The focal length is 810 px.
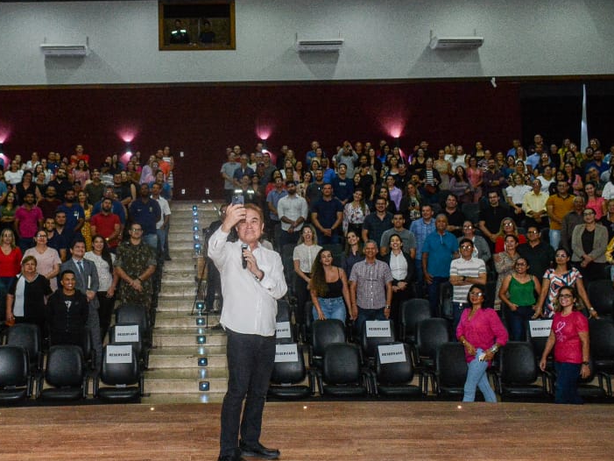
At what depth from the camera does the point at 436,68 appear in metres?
18.4

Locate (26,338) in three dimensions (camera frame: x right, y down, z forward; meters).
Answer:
(-2.73, 1.06, 7.64)

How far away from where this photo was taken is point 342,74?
18229 millimetres

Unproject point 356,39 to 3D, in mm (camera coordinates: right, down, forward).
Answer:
(1059, -4219, 18228)

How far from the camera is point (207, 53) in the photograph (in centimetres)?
1798

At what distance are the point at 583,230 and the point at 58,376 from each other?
6339mm

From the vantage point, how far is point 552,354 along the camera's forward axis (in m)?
7.62

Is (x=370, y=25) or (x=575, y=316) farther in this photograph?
(x=370, y=25)

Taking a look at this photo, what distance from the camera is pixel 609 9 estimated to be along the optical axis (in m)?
18.4

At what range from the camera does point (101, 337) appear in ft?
26.4

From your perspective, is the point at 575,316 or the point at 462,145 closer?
the point at 575,316

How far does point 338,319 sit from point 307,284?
0.98 m

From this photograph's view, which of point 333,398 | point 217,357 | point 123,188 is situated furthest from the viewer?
point 123,188

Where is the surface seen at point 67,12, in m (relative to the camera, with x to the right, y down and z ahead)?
(-5.28, -4.82, 17.52)

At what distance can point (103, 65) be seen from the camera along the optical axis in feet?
58.0

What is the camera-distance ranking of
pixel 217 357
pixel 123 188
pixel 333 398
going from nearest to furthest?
pixel 333 398, pixel 217 357, pixel 123 188

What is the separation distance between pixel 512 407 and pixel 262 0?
45.4ft

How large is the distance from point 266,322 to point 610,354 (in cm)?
499

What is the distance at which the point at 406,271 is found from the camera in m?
9.17

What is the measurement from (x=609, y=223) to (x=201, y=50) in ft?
34.6

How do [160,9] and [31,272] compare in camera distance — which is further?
[160,9]

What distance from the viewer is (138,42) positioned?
17.7 metres

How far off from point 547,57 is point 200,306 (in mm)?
11729
